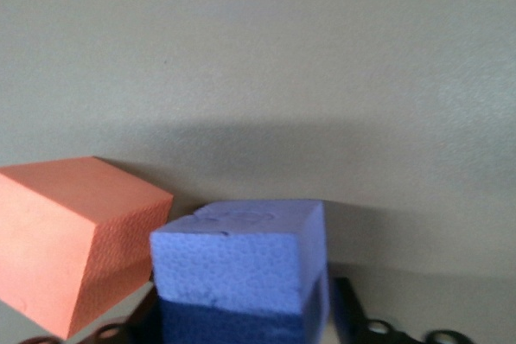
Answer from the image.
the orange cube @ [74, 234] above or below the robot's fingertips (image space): above
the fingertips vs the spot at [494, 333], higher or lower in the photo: higher
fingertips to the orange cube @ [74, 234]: 0.084 metres
